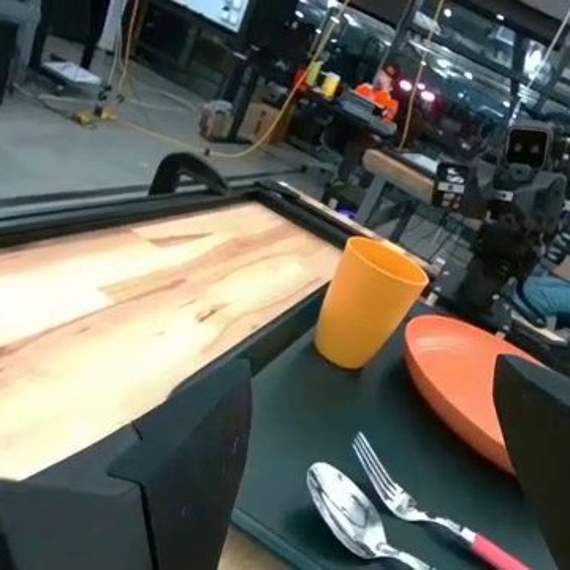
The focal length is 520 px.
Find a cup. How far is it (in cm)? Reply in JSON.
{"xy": [366, 301], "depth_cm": 42.9}
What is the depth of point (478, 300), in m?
0.723
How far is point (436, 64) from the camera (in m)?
4.116
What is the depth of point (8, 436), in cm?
25.6
